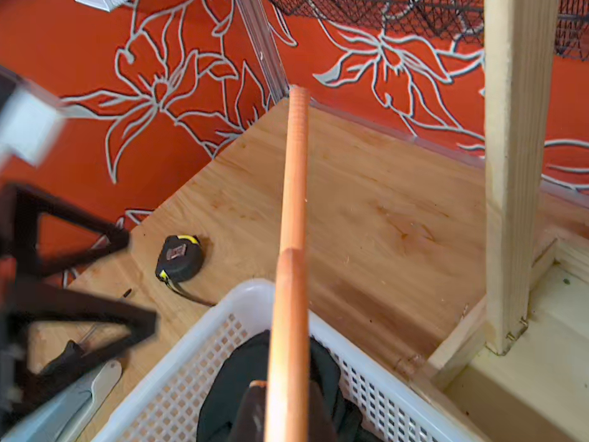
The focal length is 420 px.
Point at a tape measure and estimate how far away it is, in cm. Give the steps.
Pixel: (179, 255)
Edge pixels: (155, 274), (201, 269)
Apparent span = √((201 − 155)² + (274 − 269)²) = 46 px
True span ≈ 7.2 cm
Distance from the camera = focal length × true span / apparent span = 420 × 7.2 / 46 = 65.7 cm
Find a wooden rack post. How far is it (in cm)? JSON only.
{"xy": [520, 63], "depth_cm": 23.6}
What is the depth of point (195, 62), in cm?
82.9
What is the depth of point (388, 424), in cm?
38.5
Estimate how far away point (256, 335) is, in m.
0.461
